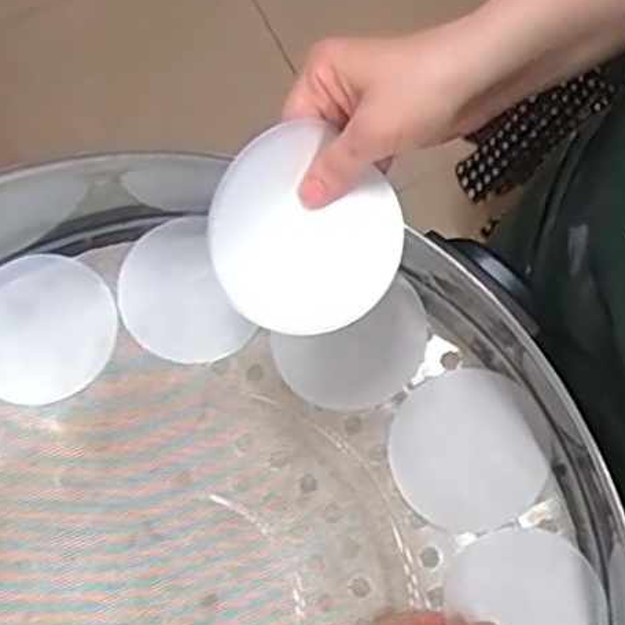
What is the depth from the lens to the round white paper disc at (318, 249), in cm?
43.2
